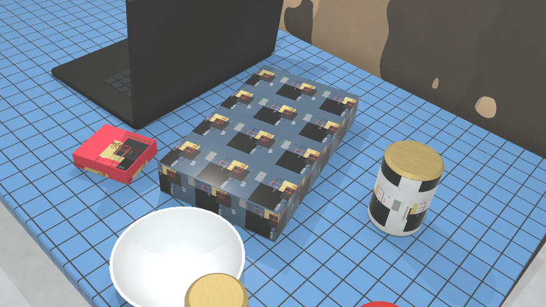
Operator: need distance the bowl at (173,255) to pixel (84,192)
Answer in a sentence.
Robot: The bowl at (173,255) and pixel (84,192) sit about 6.7 inches from each other.
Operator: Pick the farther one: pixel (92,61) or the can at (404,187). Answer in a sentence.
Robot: Comparing pixel (92,61) with the can at (404,187), the object at greater depth is pixel (92,61).
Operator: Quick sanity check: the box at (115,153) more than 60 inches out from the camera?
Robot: No
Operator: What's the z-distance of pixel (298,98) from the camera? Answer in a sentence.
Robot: In camera coordinates, pixel (298,98) has a depth of 30.4 inches.
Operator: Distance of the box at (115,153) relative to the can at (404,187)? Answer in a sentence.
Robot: The can at (404,187) and the box at (115,153) are 15.6 inches apart.
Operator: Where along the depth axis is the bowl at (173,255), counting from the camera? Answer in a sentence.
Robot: The z-distance from the camera to the bowl at (173,255) is 23.0 inches.
